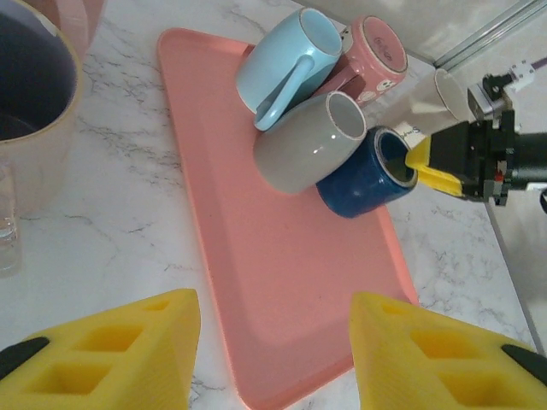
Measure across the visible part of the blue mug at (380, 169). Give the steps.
Physical size ≈ 11.1 cm
Opposite edges: (337, 213), (406, 143)
Size in pixels = √((406 - 337)² + (213 - 143)²) = 98 px
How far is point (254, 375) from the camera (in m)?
0.284
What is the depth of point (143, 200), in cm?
28.4
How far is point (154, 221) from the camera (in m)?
0.283
